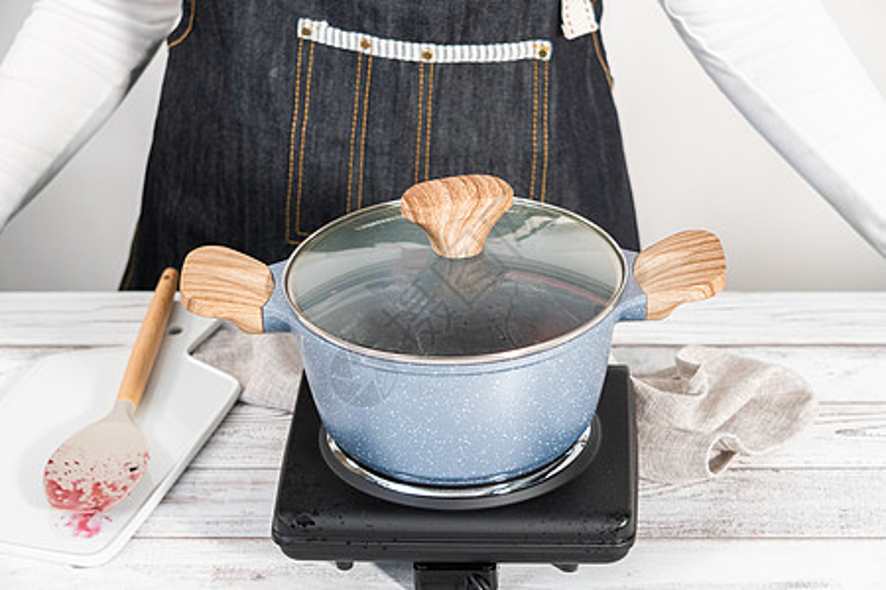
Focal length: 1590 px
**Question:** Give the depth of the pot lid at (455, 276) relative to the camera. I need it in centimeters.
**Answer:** About 108.3cm

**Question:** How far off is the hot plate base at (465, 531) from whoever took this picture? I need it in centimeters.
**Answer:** About 109.6cm

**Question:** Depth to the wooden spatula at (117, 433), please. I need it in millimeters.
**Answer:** About 1253mm

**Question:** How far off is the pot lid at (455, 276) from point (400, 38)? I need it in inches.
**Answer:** About 23.8in

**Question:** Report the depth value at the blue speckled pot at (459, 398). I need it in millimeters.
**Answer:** About 1045mm

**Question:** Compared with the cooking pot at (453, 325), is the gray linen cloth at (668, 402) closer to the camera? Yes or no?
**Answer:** No

